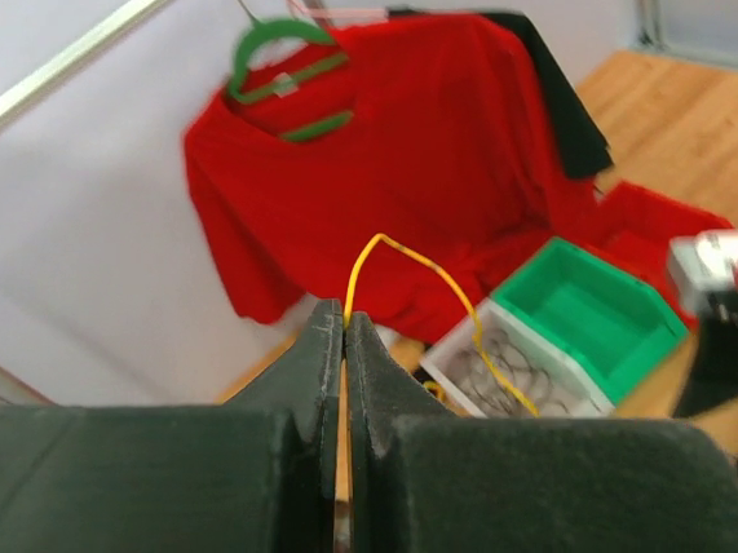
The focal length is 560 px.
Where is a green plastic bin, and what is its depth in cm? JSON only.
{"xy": [597, 313], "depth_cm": 70.8}
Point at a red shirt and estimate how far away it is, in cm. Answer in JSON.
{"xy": [438, 175], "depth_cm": 66.2}
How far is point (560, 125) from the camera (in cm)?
54.4
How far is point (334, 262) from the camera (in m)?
0.782
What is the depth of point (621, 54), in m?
1.014
